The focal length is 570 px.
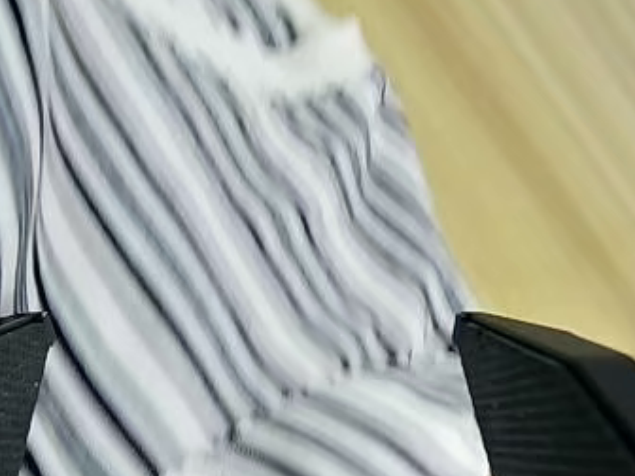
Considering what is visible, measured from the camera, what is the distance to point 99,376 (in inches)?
4.68

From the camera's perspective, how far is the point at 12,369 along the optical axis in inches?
3.17

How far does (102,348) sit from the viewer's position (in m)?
0.121

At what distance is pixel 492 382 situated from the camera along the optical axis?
0.288 ft

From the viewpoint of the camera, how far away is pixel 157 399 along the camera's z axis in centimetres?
12.6

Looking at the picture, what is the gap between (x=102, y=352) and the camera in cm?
12.1

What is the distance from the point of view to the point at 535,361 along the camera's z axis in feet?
0.246
